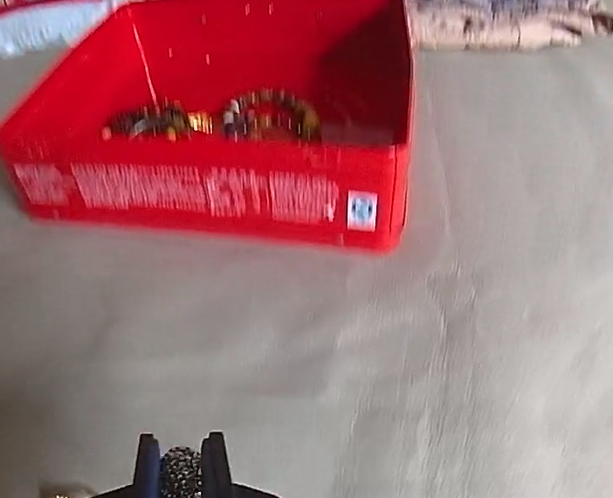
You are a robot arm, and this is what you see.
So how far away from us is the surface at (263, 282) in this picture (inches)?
11.2 inches

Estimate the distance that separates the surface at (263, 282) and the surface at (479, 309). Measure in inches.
4.6 inches

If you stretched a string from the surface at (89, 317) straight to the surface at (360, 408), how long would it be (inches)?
5.9 inches

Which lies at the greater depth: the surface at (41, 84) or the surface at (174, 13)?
The surface at (174, 13)

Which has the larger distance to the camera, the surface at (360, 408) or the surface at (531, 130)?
The surface at (531, 130)

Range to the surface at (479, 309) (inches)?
10.6 inches

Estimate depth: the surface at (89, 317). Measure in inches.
10.7 inches

